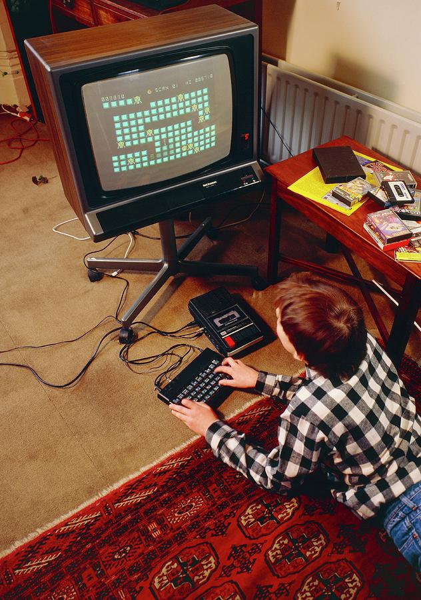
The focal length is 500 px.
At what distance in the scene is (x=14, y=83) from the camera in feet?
10.5

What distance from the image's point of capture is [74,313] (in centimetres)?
200

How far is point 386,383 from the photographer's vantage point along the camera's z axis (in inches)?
48.6

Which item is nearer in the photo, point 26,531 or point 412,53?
point 26,531

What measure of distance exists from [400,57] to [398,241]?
85cm

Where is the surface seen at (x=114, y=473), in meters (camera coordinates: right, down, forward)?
(-0.29, 0.52, 1.53)

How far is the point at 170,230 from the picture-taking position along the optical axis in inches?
76.2

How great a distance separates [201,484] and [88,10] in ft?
6.25

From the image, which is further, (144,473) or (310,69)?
(310,69)

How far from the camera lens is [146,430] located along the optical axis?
5.32ft

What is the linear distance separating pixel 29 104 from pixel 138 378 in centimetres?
236

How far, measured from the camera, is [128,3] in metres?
1.92

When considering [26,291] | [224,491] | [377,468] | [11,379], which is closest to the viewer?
[377,468]

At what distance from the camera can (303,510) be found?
4.64ft

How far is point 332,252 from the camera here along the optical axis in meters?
2.23

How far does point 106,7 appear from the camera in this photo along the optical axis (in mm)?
1967

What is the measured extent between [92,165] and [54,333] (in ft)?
2.38

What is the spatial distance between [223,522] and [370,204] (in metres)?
1.04

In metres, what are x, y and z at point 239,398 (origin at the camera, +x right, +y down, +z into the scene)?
(0.10, 0.33, 1.69)

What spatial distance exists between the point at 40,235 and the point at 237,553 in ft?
5.46

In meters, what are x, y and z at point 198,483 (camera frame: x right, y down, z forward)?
(-0.04, 0.54, 1.49)

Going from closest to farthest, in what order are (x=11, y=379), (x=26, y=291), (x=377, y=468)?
(x=377, y=468), (x=11, y=379), (x=26, y=291)

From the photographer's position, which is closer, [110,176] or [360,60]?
[110,176]
